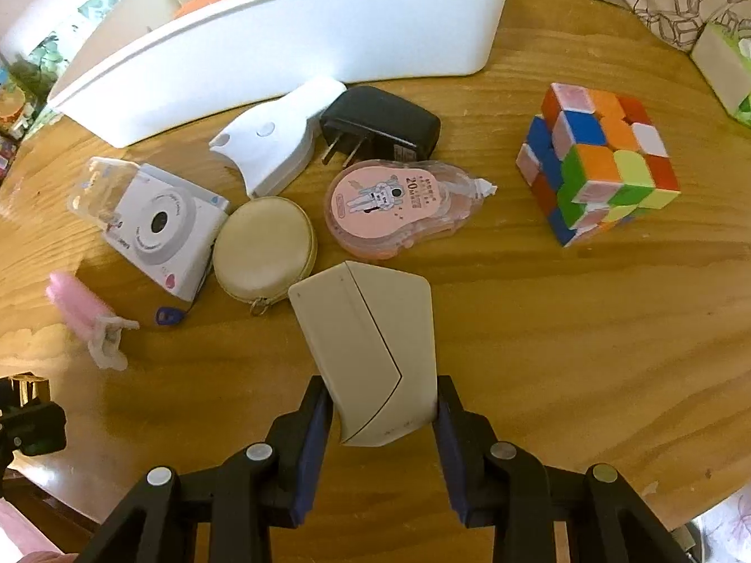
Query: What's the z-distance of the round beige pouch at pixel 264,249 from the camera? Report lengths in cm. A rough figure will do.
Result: about 15 centimetres
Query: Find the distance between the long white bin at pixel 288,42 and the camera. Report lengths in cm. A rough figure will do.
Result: about 15 centimetres
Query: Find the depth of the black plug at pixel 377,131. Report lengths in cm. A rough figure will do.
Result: about 15 centimetres
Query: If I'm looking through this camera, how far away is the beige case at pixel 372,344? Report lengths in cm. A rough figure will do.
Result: about 11 centimetres
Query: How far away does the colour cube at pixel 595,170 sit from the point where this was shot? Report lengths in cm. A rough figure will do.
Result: about 11 centimetres
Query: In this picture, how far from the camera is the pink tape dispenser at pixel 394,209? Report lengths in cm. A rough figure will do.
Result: about 15 centimetres
